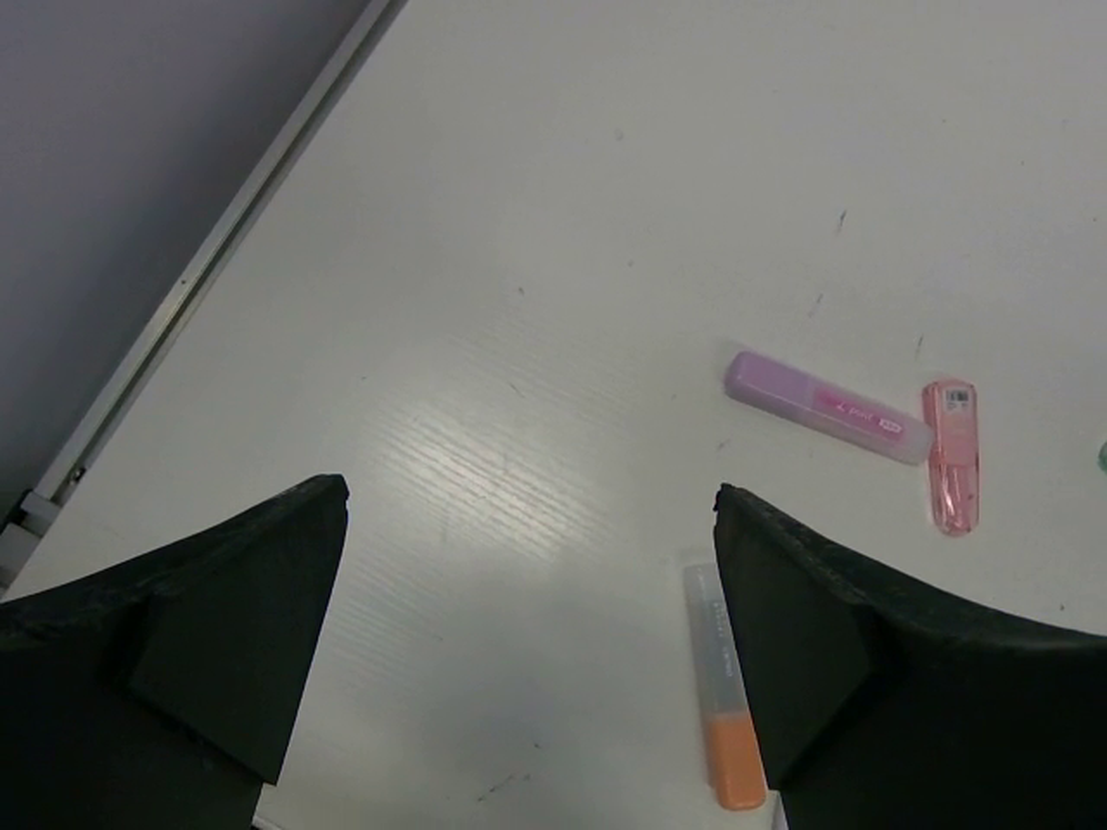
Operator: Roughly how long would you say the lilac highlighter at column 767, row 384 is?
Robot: 0.12 m
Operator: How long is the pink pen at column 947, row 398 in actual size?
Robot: 0.08 m
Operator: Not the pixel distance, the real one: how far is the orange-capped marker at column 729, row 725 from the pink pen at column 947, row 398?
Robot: 0.21 m
